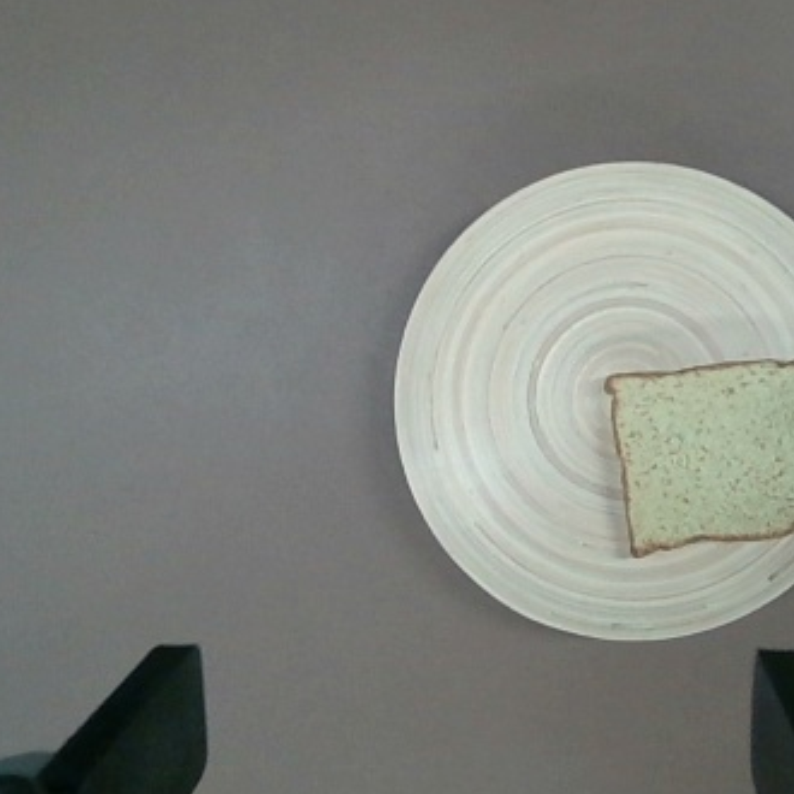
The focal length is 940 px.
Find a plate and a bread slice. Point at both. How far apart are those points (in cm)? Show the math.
Plate: at (621, 268), depth: about 61.4 cm
Bread slice: at (735, 451), depth: about 58.4 cm
Offset across the image: about 13.5 cm
Depth offset = 61.4 - 58.4 = 3.0 cm
Total distance = sqrt(offset across the image^2 + depth offset^2) = sqrt(13.5^2 + 3.0^2) = 13.8 cm
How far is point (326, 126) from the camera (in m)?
0.64
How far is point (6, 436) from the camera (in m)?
0.65
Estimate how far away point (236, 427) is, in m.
0.64
